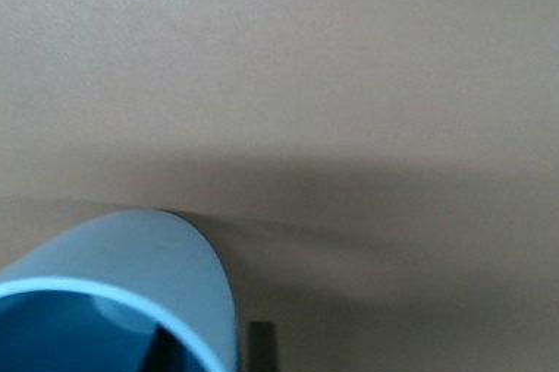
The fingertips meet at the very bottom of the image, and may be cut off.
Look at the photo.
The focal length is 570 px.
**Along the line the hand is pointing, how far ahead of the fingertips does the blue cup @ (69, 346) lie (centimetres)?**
2.4 cm

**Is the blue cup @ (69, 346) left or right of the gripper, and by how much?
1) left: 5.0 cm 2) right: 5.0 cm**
1) left: 5.0 cm

